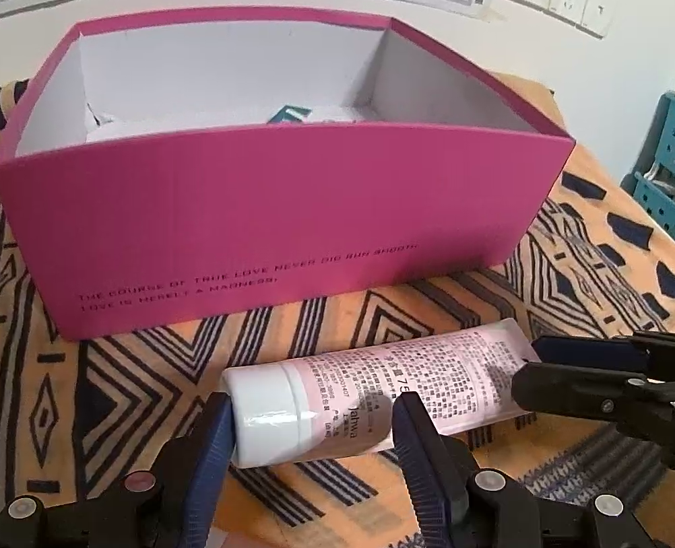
Prompt: How do the spot at pixel (5,299) and the spot at pixel (651,118) compare, which is closer to the camera?
Response: spot at pixel (5,299)

Prompt: Is the spot at pixel (164,498) nearer than 30 millimeters to the camera or not?
Response: No.

Prompt: Tell me how far it is between the spot at pixel (548,376) and the spot at pixel (428,132). Use mm. No need to be exact. Just the number.
Response: 110

